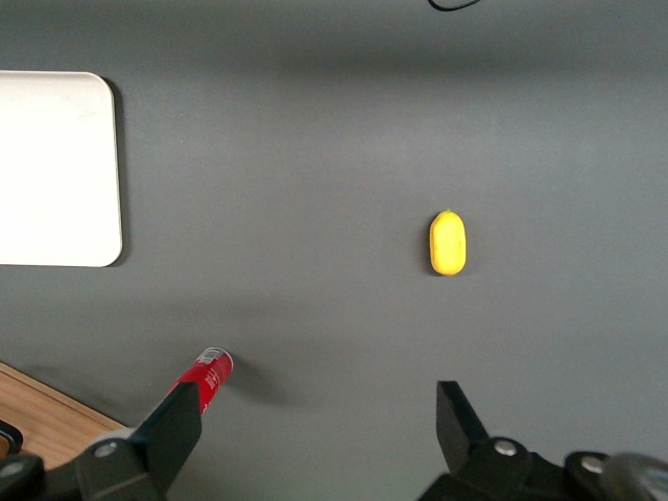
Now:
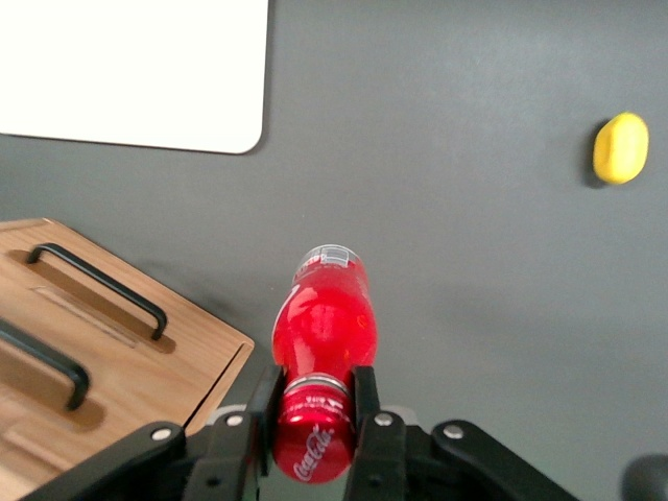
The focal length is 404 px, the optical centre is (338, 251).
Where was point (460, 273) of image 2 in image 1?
[322, 361]
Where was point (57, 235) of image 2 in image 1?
out of view
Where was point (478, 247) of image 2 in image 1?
[335, 336]
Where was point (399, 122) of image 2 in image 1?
[246, 229]
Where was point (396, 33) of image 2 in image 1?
[234, 151]
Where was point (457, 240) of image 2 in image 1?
[314, 331]
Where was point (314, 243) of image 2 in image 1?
[183, 341]
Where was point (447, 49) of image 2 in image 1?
[282, 161]
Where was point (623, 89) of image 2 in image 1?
[451, 185]
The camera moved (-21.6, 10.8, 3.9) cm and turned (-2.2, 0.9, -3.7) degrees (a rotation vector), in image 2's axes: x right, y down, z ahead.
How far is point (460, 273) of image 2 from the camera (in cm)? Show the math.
Match in image 1: (322, 361)
Lens distortion: small
Without the rotation = (322, 361) rotated by (2.2, -0.9, 3.7) degrees = (309, 343)
Disparity in x = 309 - 460 = -151 px
Pixels from centre = 309 - 338 = -29 px
Depth = (focal length · move right - pixels from centre · move ahead) / disparity = (404 · (-21.6) - (-29) · 3.9) / (-151) = (-8726.4 - (-113.1)) / (-151) = -8613.3 / (-151) = 57.0 cm
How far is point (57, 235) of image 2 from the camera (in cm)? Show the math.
Match in image 1: out of view, so can't triangulate
Estimated depth ≈ 53.2 cm
